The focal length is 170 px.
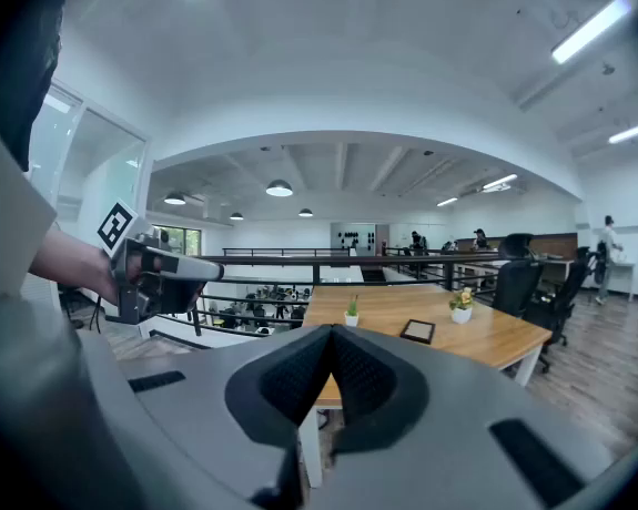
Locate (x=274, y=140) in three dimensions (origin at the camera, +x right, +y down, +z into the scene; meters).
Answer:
(-0.452, -1.112, 1.406)

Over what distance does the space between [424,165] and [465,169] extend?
1232mm

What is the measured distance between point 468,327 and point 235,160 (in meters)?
4.772

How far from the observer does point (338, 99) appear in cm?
123.9

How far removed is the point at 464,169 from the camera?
3.348m

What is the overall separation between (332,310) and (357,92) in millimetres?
1978

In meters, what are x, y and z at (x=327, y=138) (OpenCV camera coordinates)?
(0.070, -1.117, 1.381)

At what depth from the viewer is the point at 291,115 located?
50.60 inches

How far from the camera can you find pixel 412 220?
515.4cm

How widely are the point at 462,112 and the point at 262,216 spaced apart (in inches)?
222.40

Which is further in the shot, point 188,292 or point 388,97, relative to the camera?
point 388,97

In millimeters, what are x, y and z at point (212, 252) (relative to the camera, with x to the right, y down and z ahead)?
(-3967, -58, 5723)

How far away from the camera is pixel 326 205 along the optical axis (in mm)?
5387

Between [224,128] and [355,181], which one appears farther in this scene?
[355,181]

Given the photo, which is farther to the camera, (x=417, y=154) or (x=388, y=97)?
(x=417, y=154)

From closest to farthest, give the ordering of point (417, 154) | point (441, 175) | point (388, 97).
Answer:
point (388, 97) < point (417, 154) < point (441, 175)

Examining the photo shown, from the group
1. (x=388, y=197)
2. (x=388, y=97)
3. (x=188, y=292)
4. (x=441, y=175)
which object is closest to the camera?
(x=188, y=292)

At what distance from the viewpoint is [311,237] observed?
5.602 meters

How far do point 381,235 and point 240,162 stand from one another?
4.907 metres

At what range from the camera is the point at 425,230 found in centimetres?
513.5

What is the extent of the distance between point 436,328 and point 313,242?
515.5 cm

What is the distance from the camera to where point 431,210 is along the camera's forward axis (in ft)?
16.650

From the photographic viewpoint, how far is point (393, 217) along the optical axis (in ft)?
17.148
